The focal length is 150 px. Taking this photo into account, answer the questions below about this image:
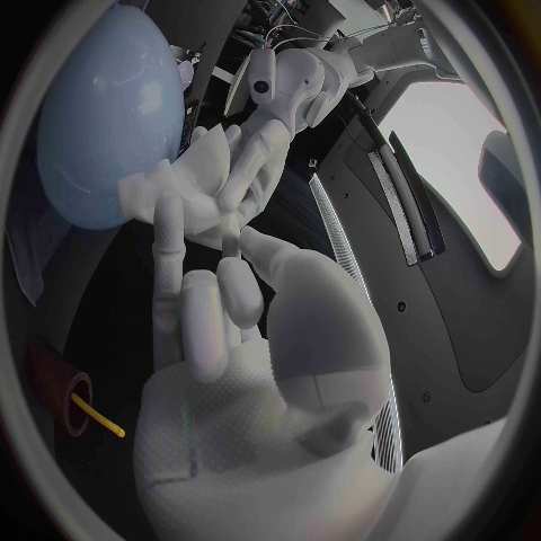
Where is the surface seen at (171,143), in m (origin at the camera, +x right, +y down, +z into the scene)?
(-0.091, -0.098, 0.110)

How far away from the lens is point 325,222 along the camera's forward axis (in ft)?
6.187

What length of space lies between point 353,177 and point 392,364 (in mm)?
1813

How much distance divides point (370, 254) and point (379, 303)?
414mm

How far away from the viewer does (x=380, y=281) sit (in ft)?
3.707

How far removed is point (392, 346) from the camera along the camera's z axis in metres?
0.882

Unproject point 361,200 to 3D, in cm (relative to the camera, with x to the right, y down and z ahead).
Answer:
(112.4, -66.7, 152.2)

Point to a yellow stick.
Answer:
(99,418)

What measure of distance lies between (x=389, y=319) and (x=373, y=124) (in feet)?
3.706

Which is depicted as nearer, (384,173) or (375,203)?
(384,173)

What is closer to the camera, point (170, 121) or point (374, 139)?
point (170, 121)

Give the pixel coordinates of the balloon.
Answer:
(107, 113)

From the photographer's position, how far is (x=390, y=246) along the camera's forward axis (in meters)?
1.110

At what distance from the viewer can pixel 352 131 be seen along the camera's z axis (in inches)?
72.08

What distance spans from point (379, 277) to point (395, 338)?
1.496 feet

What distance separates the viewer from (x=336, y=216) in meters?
1.754

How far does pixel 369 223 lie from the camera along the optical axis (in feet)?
4.488

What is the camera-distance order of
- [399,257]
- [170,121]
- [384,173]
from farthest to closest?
[399,257]
[384,173]
[170,121]

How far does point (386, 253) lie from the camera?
44.92 inches

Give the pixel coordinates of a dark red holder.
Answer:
(54, 389)

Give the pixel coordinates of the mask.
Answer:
[152,197]
